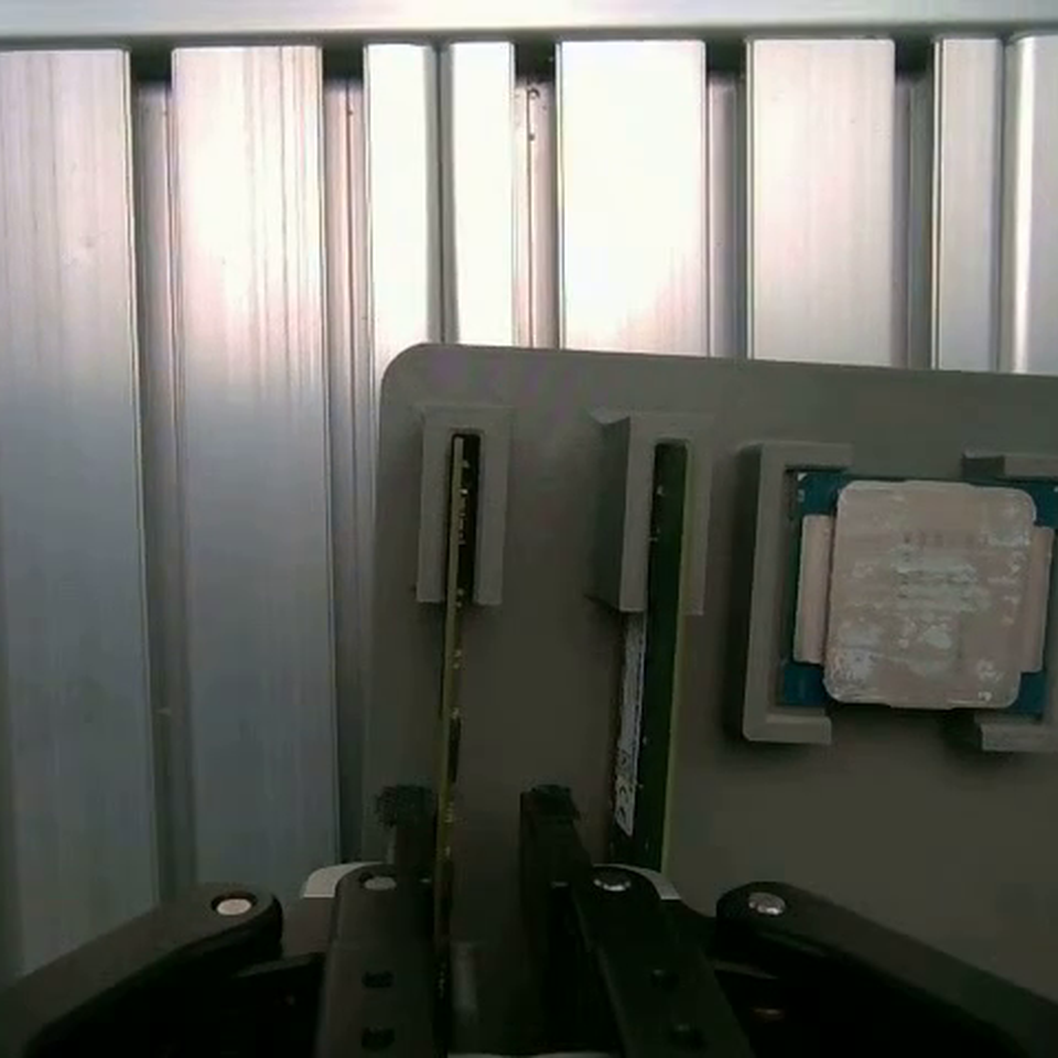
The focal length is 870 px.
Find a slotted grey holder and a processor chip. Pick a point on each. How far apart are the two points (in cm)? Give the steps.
Slotted grey holder: at (873, 860), depth ≈ 17.8 cm
Processor chip: at (926, 591), depth ≈ 16.2 cm
Offset across the image ≈ 5.7 cm
Depth offset = 17.8 - 16.2 = 1.6 cm
Straight-line distance = sqrt(offset across the image^2 + depth offset^2) = sqrt(5.7^2 + 1.6^2) = 5.9 cm
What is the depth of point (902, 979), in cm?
8.3
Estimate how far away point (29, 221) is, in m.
0.18
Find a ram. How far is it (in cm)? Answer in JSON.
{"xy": [455, 596], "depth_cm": 15.0}
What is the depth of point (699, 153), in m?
0.18
